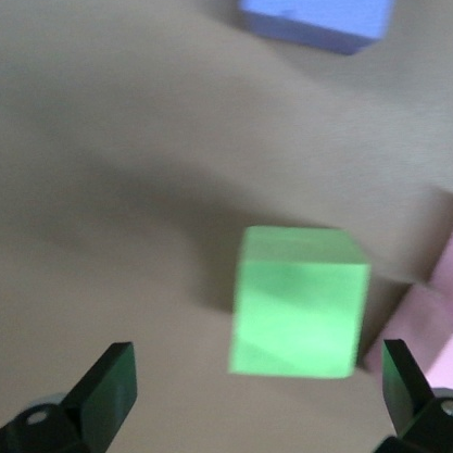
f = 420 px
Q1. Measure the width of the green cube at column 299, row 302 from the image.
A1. 0.063 m.

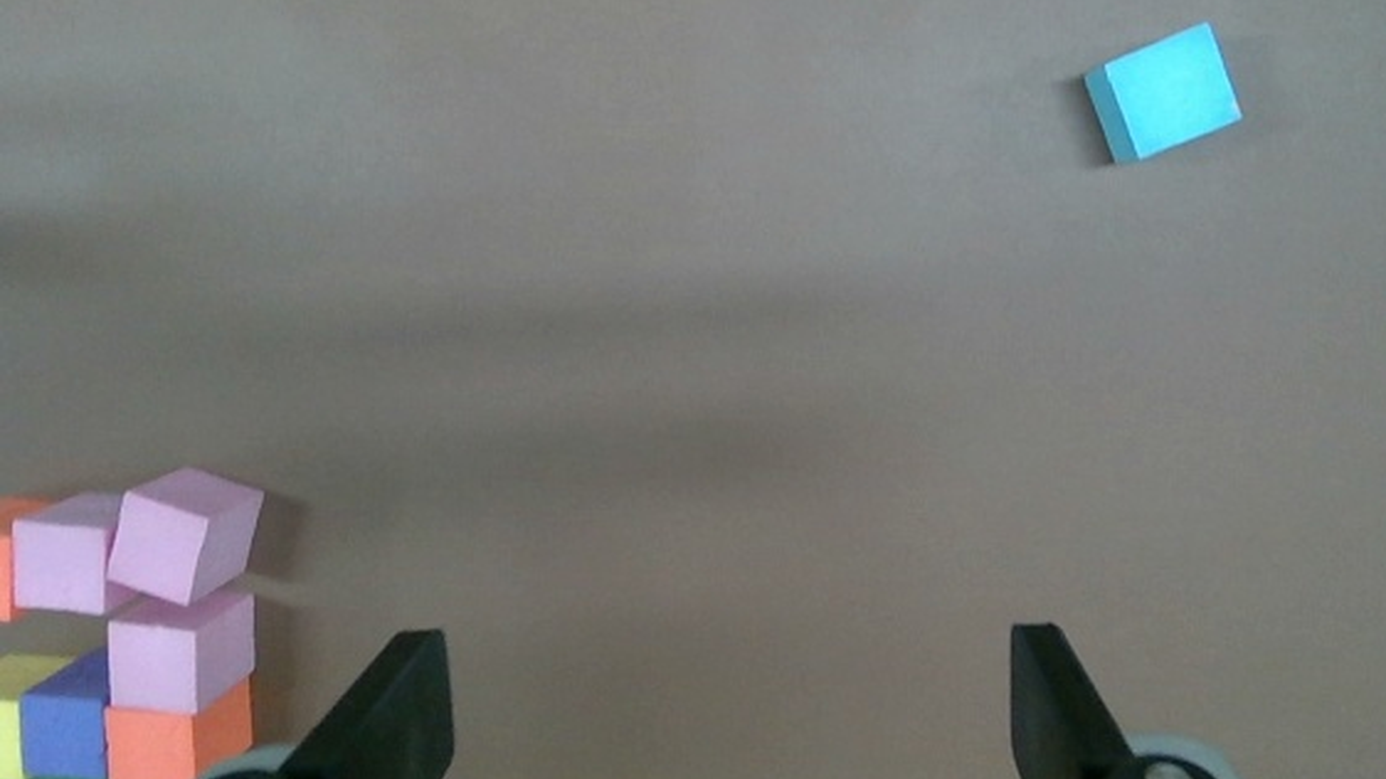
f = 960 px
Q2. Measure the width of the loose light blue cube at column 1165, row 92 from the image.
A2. 0.075 m.

